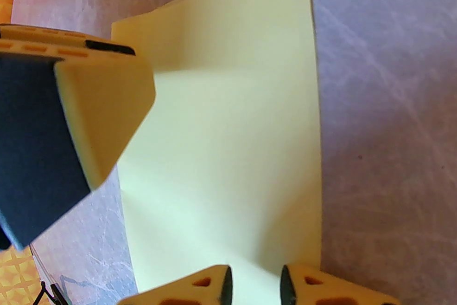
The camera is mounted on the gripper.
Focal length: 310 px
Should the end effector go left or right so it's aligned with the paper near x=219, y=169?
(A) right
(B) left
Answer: B
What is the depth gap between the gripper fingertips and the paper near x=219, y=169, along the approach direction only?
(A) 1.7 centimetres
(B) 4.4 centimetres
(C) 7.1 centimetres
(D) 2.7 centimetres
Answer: D
